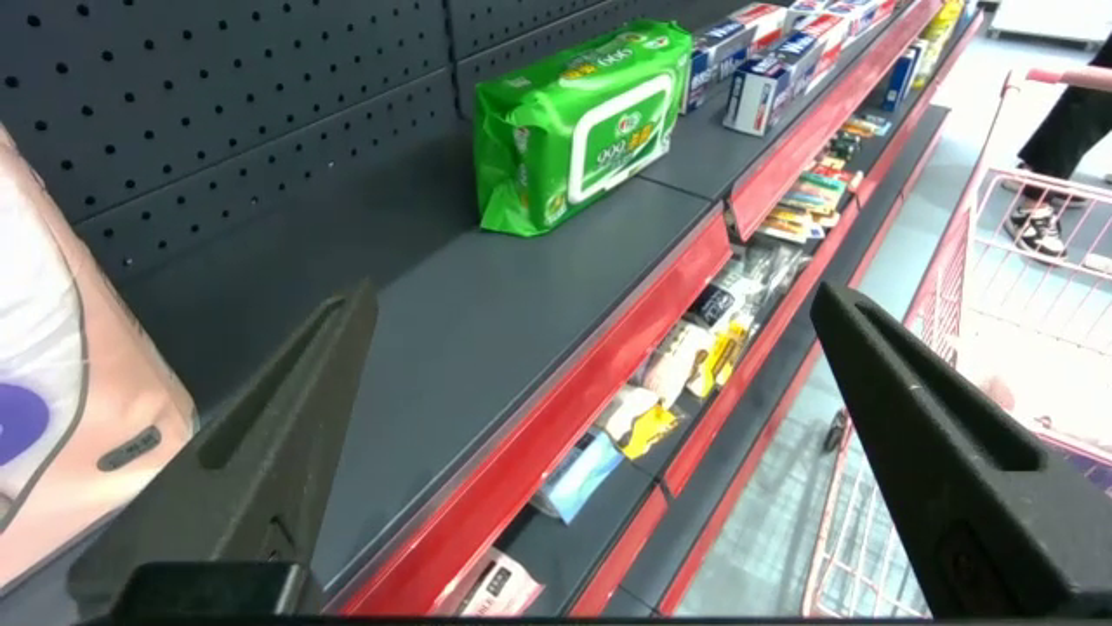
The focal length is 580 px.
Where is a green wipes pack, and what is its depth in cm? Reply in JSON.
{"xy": [575, 122], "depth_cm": 38.9}
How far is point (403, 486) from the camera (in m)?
0.289
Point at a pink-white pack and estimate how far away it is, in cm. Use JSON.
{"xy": [70, 385], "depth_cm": 24.0}
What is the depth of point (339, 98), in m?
0.502
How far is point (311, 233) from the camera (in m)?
0.456
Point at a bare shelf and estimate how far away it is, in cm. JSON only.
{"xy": [522, 305], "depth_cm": 38.3}
